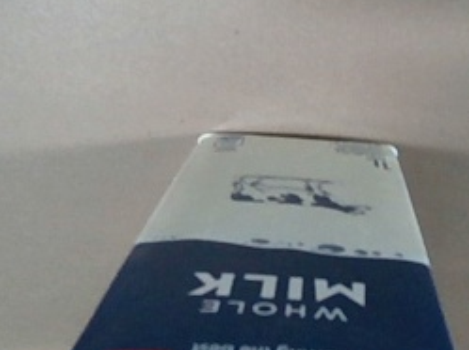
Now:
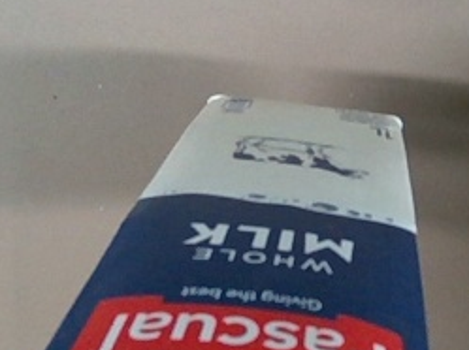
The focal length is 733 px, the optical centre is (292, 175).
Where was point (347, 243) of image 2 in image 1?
moved
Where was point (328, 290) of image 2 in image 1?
moved
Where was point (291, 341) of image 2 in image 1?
moved
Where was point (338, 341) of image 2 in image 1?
moved
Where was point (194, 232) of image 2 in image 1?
moved
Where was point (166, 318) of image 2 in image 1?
moved
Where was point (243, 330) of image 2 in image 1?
moved
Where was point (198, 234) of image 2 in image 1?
moved
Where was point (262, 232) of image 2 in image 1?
moved
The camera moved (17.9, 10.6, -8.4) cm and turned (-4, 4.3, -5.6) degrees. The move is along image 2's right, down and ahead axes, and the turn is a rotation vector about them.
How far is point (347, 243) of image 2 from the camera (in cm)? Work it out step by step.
Match in image 1: it moved, so can't triangulate
Depth ~ 14.9 cm
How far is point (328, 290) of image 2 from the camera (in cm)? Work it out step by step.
Match in image 1: it moved, so can't triangulate
Depth ~ 13.2 cm
